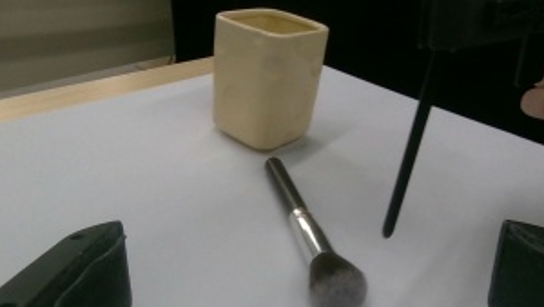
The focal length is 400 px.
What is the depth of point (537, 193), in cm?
38.6
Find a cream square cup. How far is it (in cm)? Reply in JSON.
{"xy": [269, 42], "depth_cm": 31.2}
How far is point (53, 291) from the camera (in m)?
0.07
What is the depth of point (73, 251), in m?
0.08
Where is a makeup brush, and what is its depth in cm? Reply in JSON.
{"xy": [336, 278], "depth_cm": 22.7}
